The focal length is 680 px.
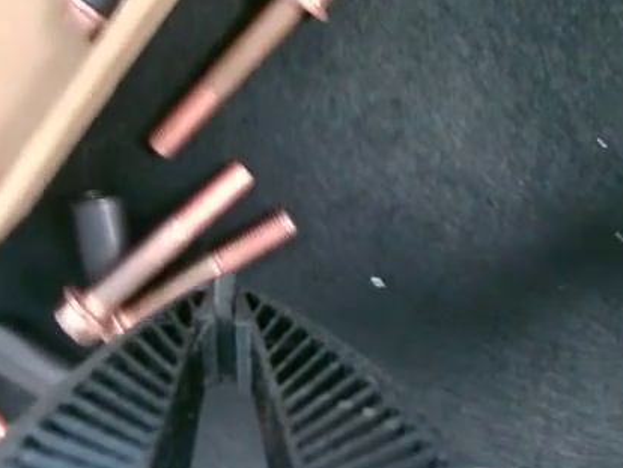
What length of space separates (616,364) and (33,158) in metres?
0.19

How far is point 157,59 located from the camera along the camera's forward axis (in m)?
0.21

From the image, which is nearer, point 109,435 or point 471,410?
point 109,435

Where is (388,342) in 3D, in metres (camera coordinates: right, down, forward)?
(0.026, 0.036, 0.230)

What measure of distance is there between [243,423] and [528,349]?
0.10 m

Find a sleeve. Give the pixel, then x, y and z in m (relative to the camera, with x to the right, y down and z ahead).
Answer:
(103, 234), at (-0.067, 0.000, 0.218)

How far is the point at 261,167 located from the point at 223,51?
0.04 meters

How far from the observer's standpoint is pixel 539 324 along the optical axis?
0.23 meters

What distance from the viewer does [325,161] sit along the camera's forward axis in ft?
0.70

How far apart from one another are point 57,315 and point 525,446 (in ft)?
0.54

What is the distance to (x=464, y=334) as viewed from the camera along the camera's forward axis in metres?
0.23

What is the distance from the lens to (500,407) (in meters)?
0.23

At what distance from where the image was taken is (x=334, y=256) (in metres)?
0.22

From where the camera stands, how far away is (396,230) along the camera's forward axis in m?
0.22

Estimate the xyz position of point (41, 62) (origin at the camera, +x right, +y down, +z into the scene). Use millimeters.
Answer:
(-82, -52, 205)

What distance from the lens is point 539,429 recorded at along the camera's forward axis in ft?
0.77

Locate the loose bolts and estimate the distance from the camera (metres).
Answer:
(237,62), 0.200 metres

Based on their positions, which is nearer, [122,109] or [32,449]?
[32,449]
